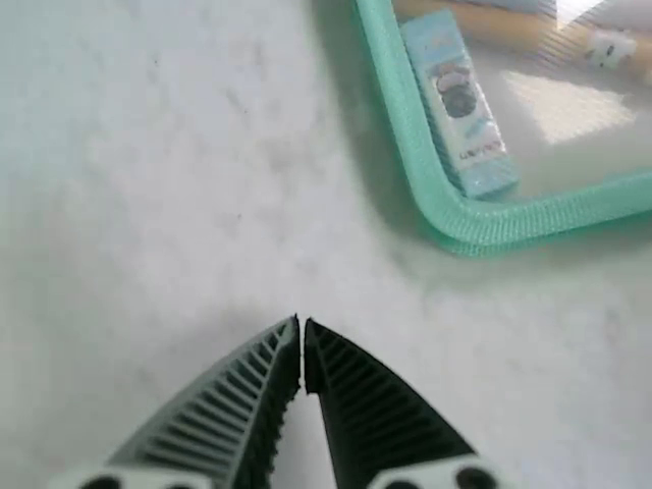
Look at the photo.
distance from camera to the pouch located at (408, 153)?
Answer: Around 0.149m
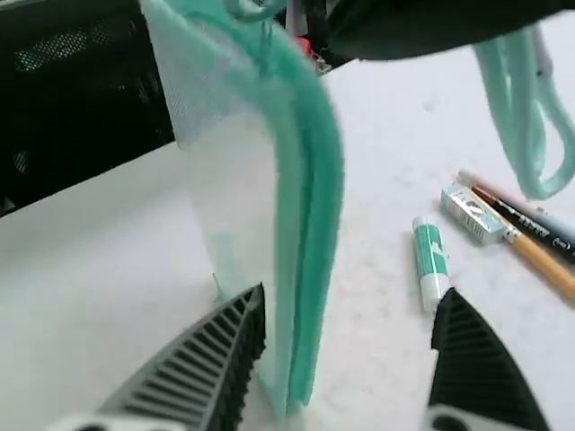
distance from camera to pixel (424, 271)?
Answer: Around 0.297m
